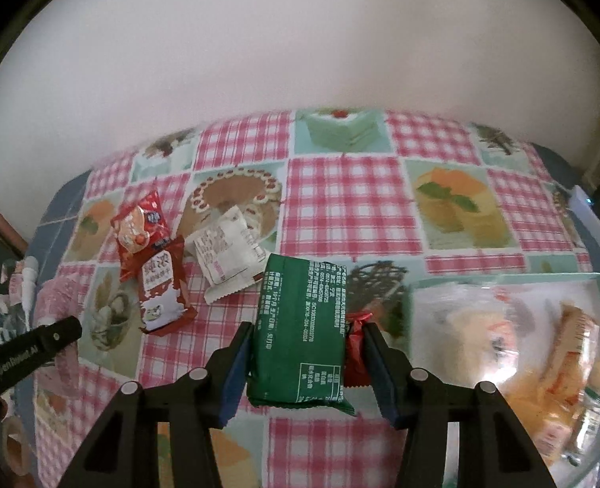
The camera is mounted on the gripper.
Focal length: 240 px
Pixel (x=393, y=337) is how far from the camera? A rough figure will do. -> Approximately 16 centimetres.
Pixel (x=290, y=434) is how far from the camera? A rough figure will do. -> Approximately 13 centimetres.
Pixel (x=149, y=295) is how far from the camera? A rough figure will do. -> Approximately 17 centimetres.
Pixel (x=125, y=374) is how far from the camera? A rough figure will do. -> Approximately 16 centimetres.
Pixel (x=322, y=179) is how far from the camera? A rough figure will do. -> Approximately 24 centimetres.
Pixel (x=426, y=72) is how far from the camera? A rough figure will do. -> Approximately 25 centimetres.
